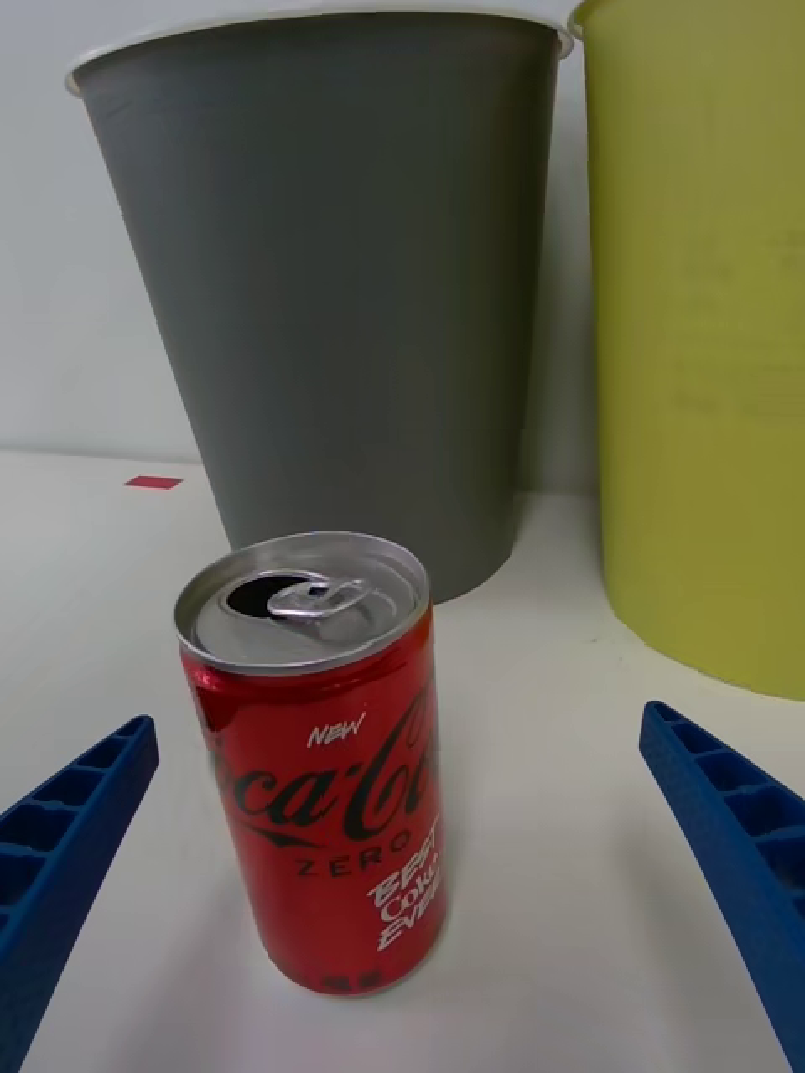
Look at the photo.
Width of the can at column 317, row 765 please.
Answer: 4.6cm.
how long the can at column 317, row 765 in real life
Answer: 11.0cm.
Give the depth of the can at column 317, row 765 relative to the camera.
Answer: 12.2cm.
